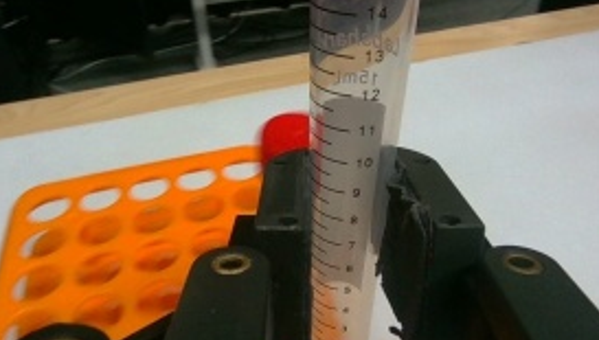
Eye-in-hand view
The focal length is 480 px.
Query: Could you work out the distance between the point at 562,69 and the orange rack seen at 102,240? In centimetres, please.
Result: 40.2 cm
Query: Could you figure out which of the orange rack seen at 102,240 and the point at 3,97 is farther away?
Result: the point at 3,97
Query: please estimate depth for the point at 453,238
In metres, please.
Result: 0.073 m
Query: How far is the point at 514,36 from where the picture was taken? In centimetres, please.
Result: 52.4 cm
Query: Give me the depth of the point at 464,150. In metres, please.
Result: 0.325 m
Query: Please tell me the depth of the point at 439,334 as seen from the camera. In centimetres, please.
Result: 7.9 cm
